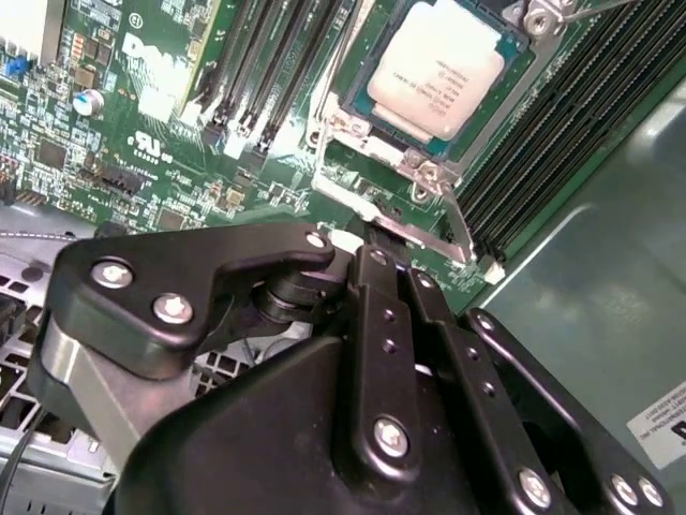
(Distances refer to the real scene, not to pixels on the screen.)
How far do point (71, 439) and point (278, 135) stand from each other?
169 mm

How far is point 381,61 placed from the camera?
162 mm

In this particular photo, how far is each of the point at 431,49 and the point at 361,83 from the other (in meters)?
0.029

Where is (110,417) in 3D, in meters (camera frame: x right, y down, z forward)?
(-0.036, 0.025, 0.066)

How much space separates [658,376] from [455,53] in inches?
5.19

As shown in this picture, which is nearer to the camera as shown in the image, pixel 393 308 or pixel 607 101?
pixel 393 308

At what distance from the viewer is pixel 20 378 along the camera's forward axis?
202 mm

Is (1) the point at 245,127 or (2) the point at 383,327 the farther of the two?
(1) the point at 245,127

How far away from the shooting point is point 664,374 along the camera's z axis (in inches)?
5.24

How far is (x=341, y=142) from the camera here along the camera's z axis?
18.8 centimetres

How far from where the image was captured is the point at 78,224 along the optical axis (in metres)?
0.229

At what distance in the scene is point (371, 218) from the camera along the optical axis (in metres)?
0.151

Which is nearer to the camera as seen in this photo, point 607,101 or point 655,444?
point 655,444

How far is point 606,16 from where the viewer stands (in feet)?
0.521

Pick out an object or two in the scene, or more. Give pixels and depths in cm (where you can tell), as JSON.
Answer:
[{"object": "silvery cpu cover", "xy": [364, 128], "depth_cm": 17.9}, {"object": "silvery lever strip", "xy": [456, 230]}]

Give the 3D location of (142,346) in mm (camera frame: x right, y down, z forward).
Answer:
(-31, 14, 66)

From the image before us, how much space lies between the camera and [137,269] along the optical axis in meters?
0.075

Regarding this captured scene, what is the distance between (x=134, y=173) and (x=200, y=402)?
0.165 m
